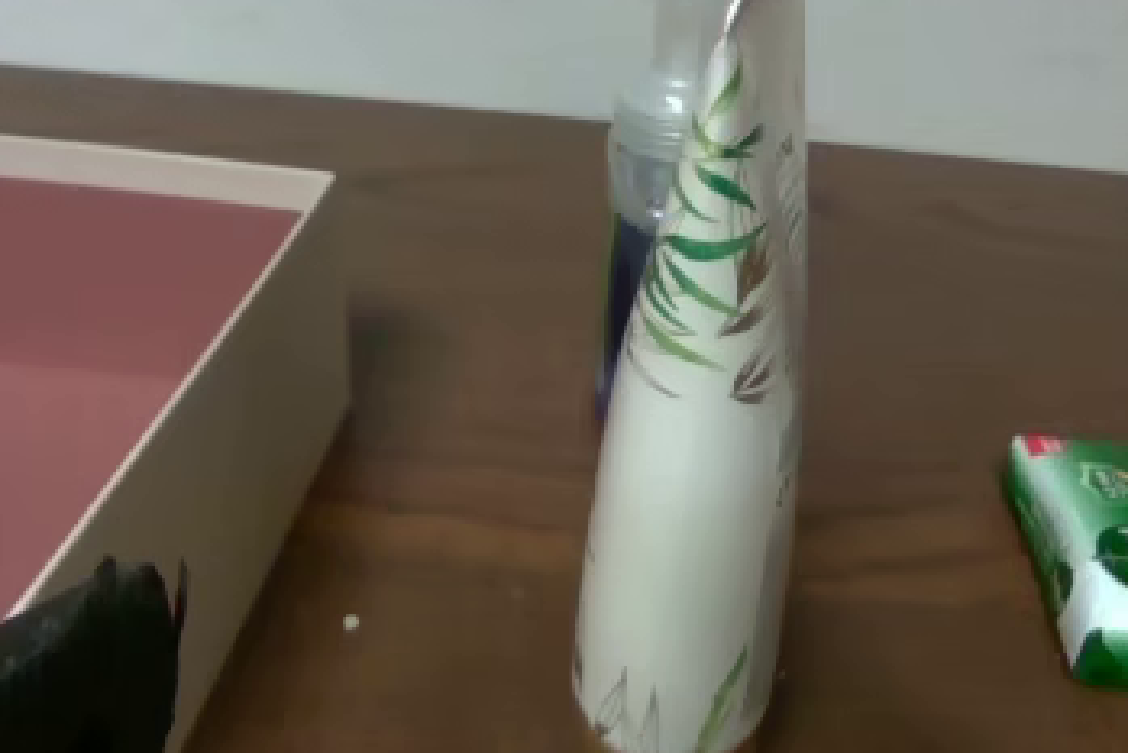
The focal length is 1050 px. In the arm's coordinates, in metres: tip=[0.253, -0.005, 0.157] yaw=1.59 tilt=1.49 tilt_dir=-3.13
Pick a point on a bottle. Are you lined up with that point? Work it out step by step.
Bottle: at (657, 85)
Where the gripper would land, going straight down: below the picture
Gap right in the picture ≈ -0.009 m
Gap up in the picture ≈ 0.247 m
Picture right, in the arm's axes = (cos(yaw), sin(yaw)) = (cos(1.59), sin(1.59)) = (-0.019, 1.000)
Picture up, in the arm's axes = (-sin(yaw), cos(yaw)) = (-1.000, -0.019)
Move = gap right × picture right + gap up × picture up = -0.009 × (-0.019, 1.000) + 0.247 × (-1.000, -0.019) = (-0.247, -0.014) m
New position = tip + move = (0.253, -0.005) + (-0.247, -0.014) = (0.006, -0.019) m
Length of the move = √((-0.247)² + (-0.014)²) = 0.247 m
Lined up (within 0.02 m)? 0.247 ≥ 0.02, so no
